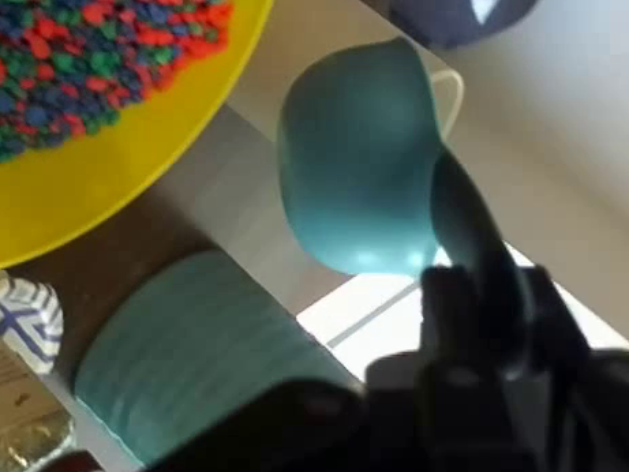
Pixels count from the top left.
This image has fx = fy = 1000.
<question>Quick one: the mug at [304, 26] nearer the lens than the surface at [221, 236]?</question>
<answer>Yes</answer>
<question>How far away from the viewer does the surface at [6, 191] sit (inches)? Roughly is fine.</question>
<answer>About 15 in</answer>
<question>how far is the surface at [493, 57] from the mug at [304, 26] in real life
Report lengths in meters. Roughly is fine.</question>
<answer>About 1.73 m</answer>
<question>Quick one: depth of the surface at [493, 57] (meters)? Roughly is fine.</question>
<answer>About 2.12 m</answer>
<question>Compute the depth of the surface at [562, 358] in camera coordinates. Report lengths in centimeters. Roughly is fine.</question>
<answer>About 14 cm</answer>
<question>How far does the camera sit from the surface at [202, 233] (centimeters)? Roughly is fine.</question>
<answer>About 63 cm</answer>
